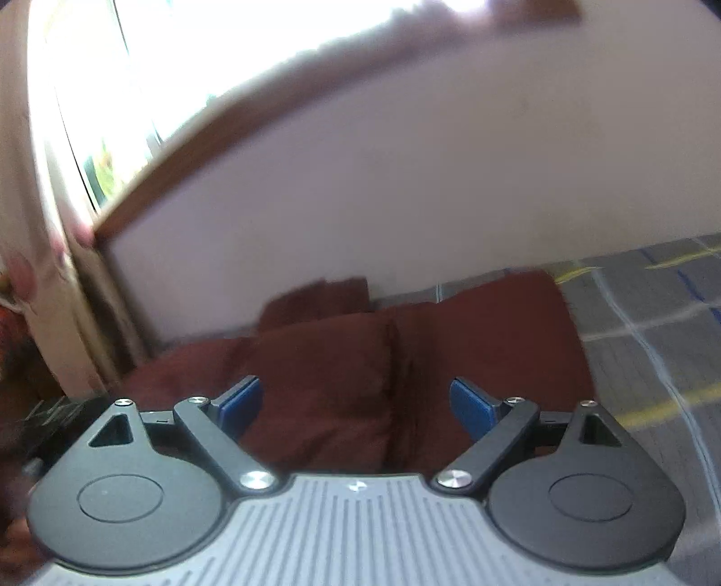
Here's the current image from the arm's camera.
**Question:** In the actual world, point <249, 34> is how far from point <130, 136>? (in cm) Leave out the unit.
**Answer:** 43.1

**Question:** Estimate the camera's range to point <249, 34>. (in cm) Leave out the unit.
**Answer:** 44.8

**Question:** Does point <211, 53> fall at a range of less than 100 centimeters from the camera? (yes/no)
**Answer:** Yes.

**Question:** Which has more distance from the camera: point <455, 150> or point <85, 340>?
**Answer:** point <85, 340>

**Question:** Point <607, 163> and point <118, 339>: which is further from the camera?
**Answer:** point <118, 339>

